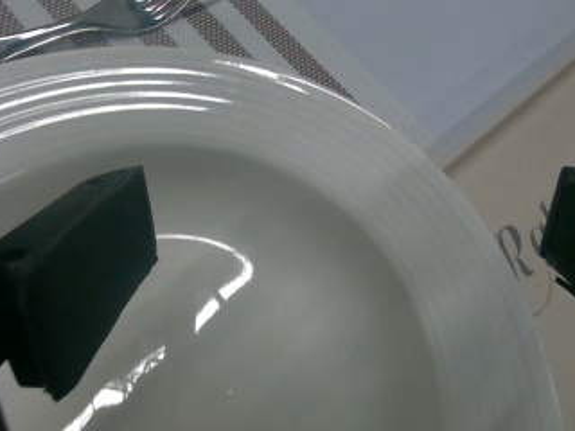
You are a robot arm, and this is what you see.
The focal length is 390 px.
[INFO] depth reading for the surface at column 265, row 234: 13.5 centimeters
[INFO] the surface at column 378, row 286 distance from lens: 12.3 centimeters
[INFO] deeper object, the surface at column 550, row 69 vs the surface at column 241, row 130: The surface at column 550, row 69
